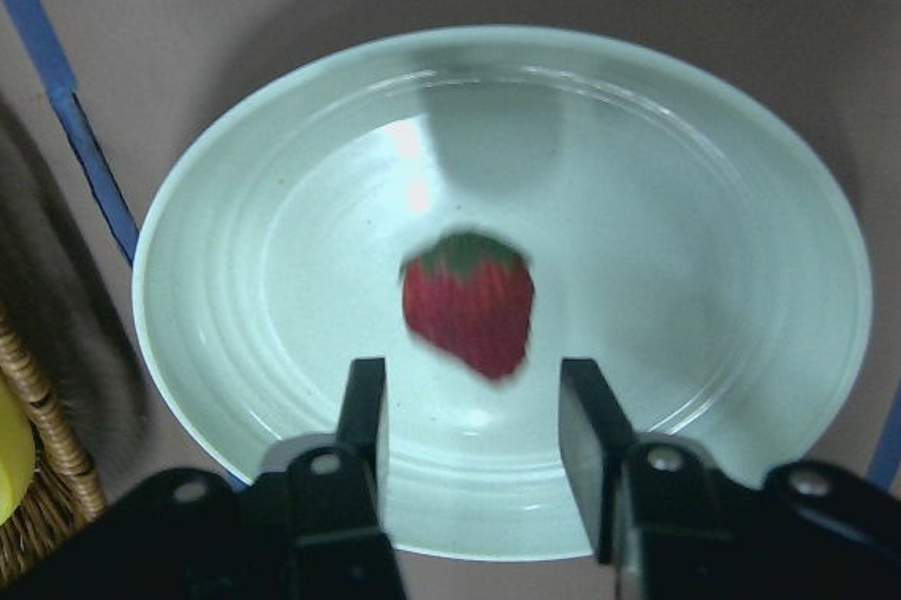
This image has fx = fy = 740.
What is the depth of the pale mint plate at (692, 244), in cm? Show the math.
True size ≈ 18.8 cm
Edge pixels: (133, 293), (870, 293)
Size in pixels = 870 - 133 = 737 px
Distance from the camera = focal length · true size / size in pixels = 740 · 18.8 / 737 = 18.9 cm
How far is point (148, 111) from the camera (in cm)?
19.5
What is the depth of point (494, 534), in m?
0.263
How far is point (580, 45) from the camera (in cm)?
14.8
